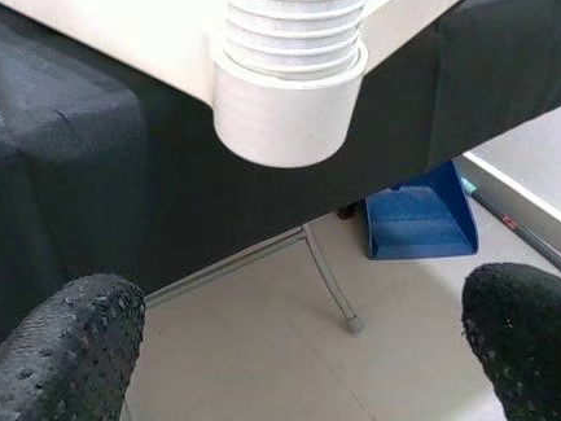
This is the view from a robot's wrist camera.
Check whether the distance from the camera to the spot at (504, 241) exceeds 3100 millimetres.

no

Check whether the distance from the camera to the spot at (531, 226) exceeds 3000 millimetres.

no

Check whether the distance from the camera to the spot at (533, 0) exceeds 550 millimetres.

no

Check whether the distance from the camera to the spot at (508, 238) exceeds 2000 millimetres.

no

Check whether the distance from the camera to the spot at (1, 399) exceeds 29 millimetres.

yes

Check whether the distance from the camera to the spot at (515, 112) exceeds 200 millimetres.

yes

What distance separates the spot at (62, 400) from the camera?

64 millimetres

